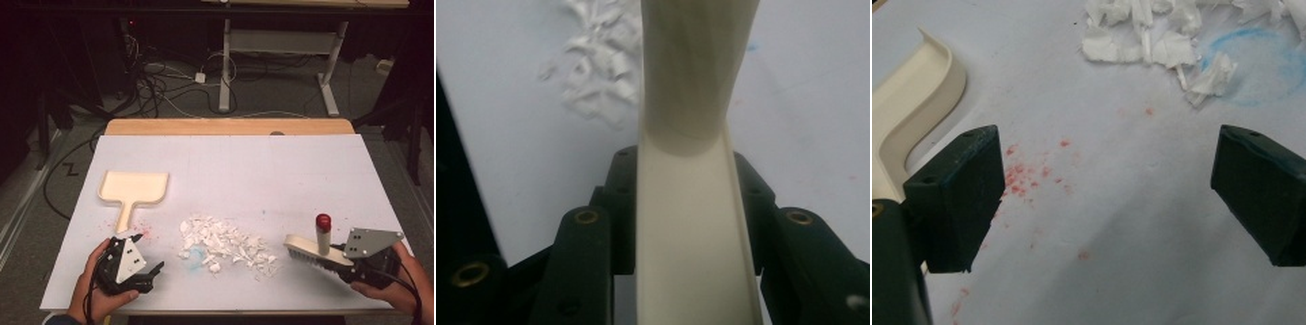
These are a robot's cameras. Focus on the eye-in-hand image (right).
### At what distance from the camera does the point at [891, 114] appear? Answer in centimeters. Use a full sentence.
From the viewpoint of this photo, the point at [891, 114] is 21.6 cm away.

### Depth of the point at [884, 272] from the viewer? Answer in centimeters. Use a full sentence.
Measured from the camera, the point at [884, 272] is 5.3 cm away.

### Give an estimate of the distance between the point at [1081, 66] and the point at [891, 114]. Answer in centimeters. Use a full sentence.
The point at [891, 114] lies at a distance from the point at [1081, 66] of about 14.7 cm.

### Taking the point at [886, 228] as the reference, how far behind it is the point at [997, 50] in depth? Answer in centimeters. Use a full sentence.
The depth offset of the point at [997, 50] relative to the point at [886, 228] is 15.0 cm.

